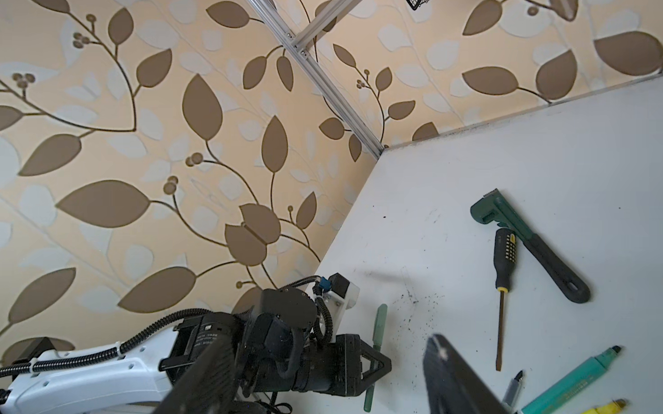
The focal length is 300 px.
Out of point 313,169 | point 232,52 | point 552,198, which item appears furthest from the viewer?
point 313,169

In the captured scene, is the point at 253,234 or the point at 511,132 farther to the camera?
the point at 253,234

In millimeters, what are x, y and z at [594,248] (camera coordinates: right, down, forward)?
(340, 49, 401)

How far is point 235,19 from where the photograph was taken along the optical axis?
78.4cm

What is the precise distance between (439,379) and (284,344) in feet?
0.921

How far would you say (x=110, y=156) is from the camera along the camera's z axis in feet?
2.062

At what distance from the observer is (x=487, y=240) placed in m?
0.516

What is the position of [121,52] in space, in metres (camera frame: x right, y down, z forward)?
(-0.464, -0.322, 0.639)

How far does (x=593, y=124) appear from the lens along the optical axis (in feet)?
1.676

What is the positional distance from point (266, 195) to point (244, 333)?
50.5 cm

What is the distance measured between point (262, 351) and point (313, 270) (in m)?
0.561

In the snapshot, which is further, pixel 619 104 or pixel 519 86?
pixel 519 86

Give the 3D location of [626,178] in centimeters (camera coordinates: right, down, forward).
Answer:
(41.1, -3.9, 42.4)

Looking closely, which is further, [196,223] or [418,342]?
[196,223]

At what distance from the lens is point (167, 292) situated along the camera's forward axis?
68.9cm

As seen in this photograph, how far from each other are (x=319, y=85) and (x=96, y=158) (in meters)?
0.605

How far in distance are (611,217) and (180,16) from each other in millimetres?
919

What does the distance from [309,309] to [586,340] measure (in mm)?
311

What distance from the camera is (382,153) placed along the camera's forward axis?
981 millimetres

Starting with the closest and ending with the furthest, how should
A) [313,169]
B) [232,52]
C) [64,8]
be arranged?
[64,8] < [232,52] < [313,169]

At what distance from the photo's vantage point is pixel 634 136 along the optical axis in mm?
450

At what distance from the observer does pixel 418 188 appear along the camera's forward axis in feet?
2.414

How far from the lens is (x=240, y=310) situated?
78.2 cm
